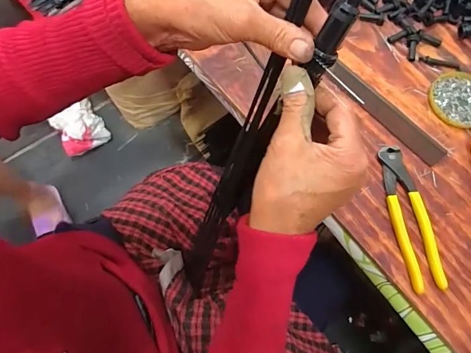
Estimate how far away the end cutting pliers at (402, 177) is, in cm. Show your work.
Edges: (383, 146), (424, 290)
Physical size across the line of sight ≈ 17.6 cm
Apparent size = √((424 − 383)² + (290 − 146)²) = 150 px
Focal length ≈ 360 px
Depth = focal length × physical size ÷ apparent size = 360 × 17.6 ÷ 150 = 42.2 cm
